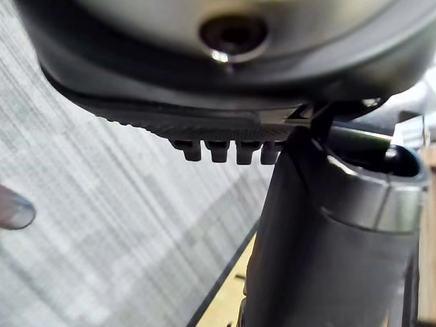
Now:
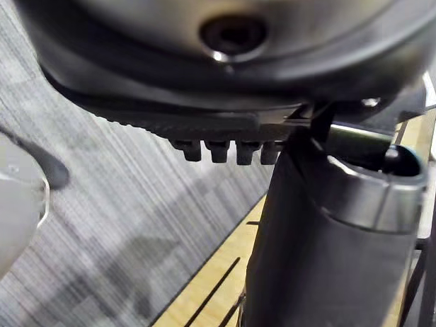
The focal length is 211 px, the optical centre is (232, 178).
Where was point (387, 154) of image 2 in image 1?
on the gripper
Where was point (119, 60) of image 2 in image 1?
on the gripper
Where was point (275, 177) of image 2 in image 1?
on the gripper
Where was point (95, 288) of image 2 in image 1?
out of view
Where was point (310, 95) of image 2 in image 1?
on the gripper
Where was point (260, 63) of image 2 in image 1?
on the gripper
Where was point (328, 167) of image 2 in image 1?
on the gripper
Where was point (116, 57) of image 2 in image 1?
on the gripper
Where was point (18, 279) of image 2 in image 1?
out of view
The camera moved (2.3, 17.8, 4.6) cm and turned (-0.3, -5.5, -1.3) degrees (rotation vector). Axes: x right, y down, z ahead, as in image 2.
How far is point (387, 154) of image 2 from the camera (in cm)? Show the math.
In image 1: it moves with the camera, so can't triangulate
Depth ≈ 5.6 cm
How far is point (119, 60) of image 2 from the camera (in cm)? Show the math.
In image 1: it moves with the camera, so can't triangulate
Depth ≈ 4.4 cm
